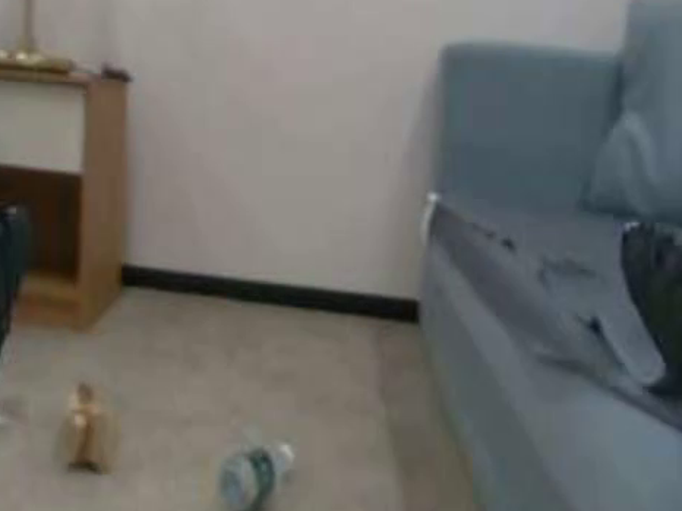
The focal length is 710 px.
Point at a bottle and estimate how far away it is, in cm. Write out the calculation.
Pixel: (255, 470)
Endpoints: (229, 457), (273, 488)
Apparent size = sqrt((273 - 229)^2 + (488 - 457)^2) = 54 px
True size ≈ 8.0 cm
Distance from the camera = focal length * true size / apparent size = 710 * 8.0 / 54 = 105.2 cm
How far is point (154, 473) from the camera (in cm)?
112.2
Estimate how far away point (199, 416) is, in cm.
132.3
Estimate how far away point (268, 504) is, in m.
1.08
